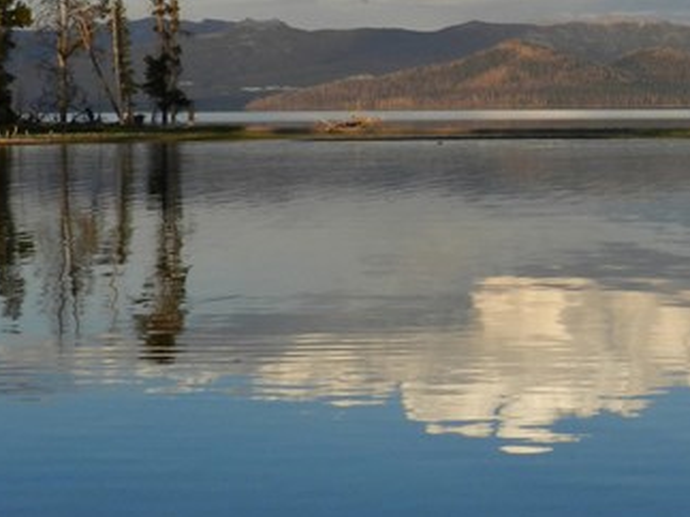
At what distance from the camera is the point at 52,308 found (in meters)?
23.9

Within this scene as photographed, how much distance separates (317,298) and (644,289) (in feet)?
19.2

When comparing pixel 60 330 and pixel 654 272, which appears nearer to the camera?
pixel 60 330

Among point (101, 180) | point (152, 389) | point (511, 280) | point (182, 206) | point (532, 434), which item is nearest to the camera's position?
point (532, 434)

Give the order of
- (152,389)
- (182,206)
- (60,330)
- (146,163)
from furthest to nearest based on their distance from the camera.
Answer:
(146,163) → (182,206) → (60,330) → (152,389)

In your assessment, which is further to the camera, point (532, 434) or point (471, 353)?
point (471, 353)

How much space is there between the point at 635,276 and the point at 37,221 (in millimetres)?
20245

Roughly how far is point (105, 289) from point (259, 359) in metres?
7.95

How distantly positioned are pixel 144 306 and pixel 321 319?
3.46 metres

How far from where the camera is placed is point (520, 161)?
7411 cm

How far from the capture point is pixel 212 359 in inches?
748

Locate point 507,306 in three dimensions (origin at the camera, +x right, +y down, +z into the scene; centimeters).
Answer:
(268, 80, 2313)

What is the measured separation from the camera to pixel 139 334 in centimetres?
2118

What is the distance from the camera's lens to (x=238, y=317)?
22384 millimetres

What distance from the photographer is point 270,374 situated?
1786 cm

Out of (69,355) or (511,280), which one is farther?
(511,280)

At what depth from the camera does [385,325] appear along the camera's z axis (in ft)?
70.4

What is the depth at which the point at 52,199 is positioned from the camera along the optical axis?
4907cm

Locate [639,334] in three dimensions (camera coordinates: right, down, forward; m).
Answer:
(4.31, 1.12, 20.36)

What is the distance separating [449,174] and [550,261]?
34.2 metres

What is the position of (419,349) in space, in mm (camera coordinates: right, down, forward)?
(1037, 1256, 19464)

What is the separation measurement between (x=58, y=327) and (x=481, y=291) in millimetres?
7408

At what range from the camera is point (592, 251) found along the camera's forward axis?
31.5m
